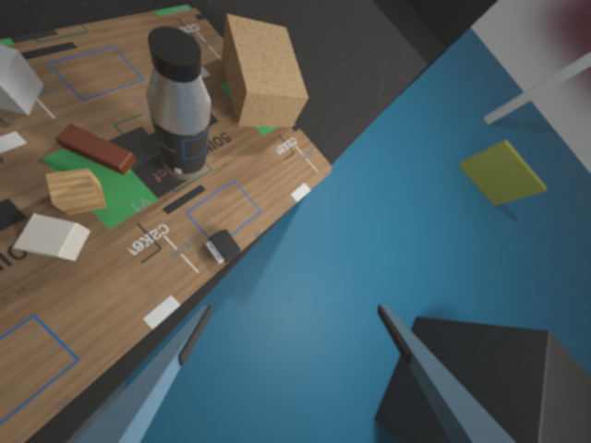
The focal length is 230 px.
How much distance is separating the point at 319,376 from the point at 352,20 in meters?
1.279

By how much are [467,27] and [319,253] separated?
982 mm

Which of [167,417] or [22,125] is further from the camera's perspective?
[167,417]

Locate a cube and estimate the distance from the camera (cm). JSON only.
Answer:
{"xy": [76, 191], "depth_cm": 19.9}

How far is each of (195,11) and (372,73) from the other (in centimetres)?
33.4

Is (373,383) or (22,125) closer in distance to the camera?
(22,125)

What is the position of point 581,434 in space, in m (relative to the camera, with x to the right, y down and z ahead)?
(0.943, 0.702, 0.757)

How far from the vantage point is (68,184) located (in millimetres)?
198

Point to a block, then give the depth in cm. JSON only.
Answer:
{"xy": [52, 237], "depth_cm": 18.4}

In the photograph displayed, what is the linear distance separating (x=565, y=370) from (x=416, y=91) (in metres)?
2.114

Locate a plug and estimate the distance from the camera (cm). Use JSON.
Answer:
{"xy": [223, 246], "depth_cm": 24.9}

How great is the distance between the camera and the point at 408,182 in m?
1.682

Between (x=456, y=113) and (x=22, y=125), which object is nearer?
(x=22, y=125)

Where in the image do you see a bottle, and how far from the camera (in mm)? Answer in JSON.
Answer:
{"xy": [178, 101], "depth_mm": 164}

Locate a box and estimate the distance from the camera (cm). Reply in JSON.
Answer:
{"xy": [261, 73], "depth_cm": 27.5}

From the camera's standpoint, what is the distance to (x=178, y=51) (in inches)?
5.64

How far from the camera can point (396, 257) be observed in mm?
1439

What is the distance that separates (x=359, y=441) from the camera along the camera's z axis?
3.435ft

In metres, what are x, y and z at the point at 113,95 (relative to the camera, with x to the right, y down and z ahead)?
(-0.207, -0.143, 0.260)

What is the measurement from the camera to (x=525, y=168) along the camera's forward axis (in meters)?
1.726

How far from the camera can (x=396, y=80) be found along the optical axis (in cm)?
49.9

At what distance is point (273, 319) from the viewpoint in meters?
1.049
